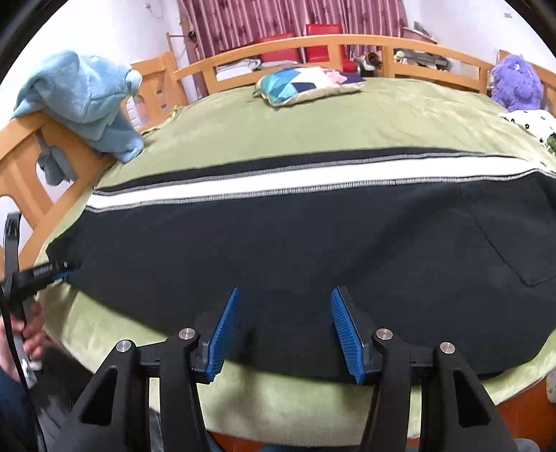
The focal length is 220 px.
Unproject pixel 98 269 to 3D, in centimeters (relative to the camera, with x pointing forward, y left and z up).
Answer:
(22.6, 24.5, -5.6)

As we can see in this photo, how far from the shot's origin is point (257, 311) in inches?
6.27

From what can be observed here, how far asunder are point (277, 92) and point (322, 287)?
0.621 m

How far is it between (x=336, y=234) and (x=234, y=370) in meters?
0.140

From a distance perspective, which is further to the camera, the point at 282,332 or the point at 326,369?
the point at 282,332

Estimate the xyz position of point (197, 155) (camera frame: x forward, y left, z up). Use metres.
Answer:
(0.448, 0.176, 0.154)

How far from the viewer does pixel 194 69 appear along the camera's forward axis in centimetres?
91.8

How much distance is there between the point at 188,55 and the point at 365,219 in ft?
9.268

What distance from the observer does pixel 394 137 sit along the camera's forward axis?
357 mm

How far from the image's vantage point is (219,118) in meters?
0.670

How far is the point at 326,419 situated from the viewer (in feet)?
0.330

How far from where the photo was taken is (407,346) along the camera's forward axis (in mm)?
64

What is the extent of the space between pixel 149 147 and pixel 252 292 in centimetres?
71.1

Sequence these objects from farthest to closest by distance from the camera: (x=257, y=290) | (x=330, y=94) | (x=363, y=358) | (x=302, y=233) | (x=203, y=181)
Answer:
(x=330, y=94), (x=203, y=181), (x=302, y=233), (x=257, y=290), (x=363, y=358)

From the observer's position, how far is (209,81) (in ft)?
3.208

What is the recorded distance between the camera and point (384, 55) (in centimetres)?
76.9

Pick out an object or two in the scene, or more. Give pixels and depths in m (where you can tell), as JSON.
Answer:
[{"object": "purple plush toy", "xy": [516, 82]}, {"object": "dotted cloth", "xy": [534, 124]}, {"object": "light blue blanket", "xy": [86, 100]}, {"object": "patterned pillow", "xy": [303, 84], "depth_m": 0.581}]

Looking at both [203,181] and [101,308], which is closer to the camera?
[101,308]
